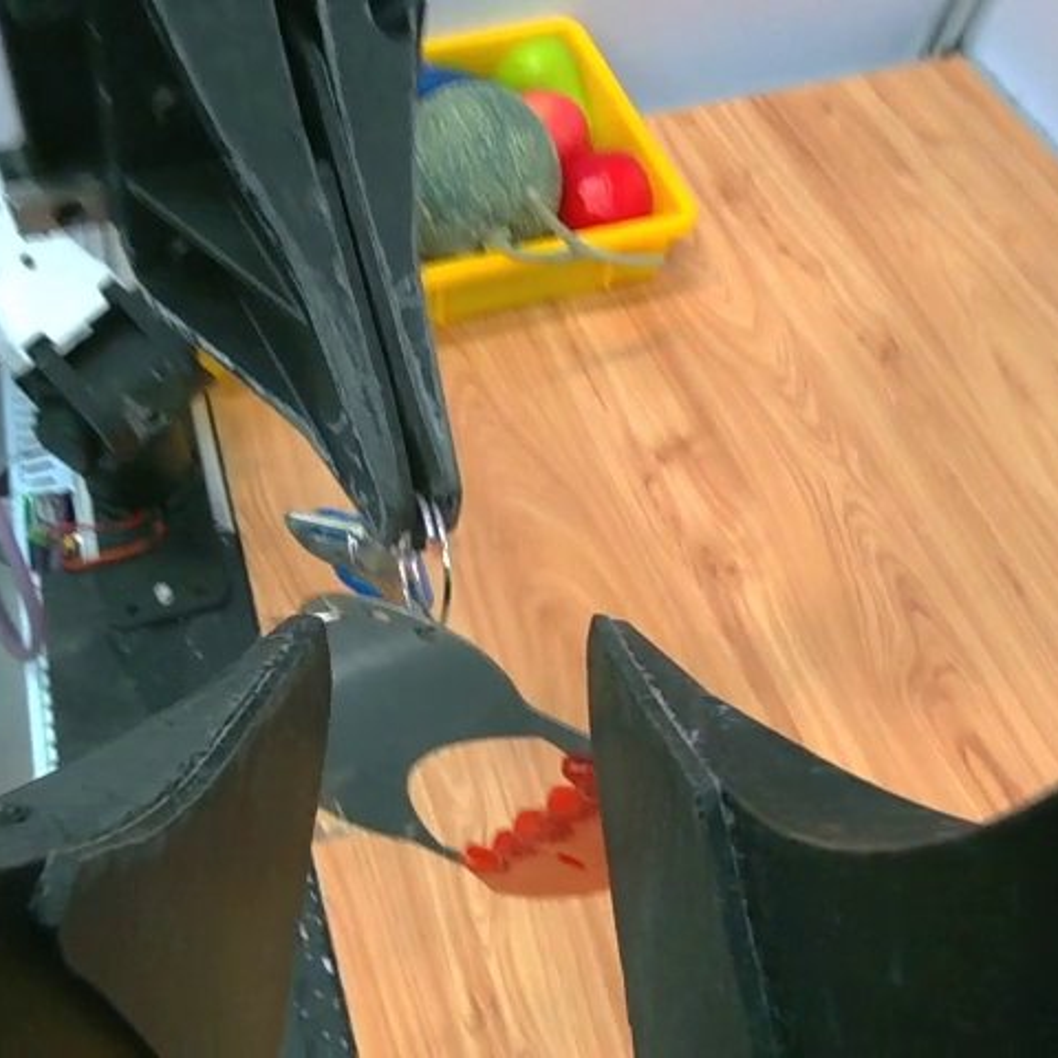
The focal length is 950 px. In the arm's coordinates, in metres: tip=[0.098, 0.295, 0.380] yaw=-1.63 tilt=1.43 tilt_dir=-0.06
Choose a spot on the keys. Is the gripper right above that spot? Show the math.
Keys: pixel (347, 536)
Where the gripper would land: (426, 957)
Offset right in the picture: about -0.013 m
Offset up in the picture: about 0.024 m
Picture right, in the arm's axes = (cos(yaw), sin(yaw)) = (cos(-1.63), sin(-1.63)) = (-0.059, -0.998)
Picture up, in the arm's axes = (-sin(yaw), cos(yaw)) = (0.998, -0.059)
Move = offset right * picture right + offset up * picture up = -0.013 * (-0.059, -0.998) + 0.024 * (0.998, -0.059) = (0.025, 0.012) m
Target = tip + move = (0.098, 0.295) + (0.025, 0.012) = (0.123, 0.307) m
Distance to move = sqrt(0.025^2 + 0.012^2) = 0.028 m
Lined up (within 0.02 m)? 0.028 >= 0.02, so no
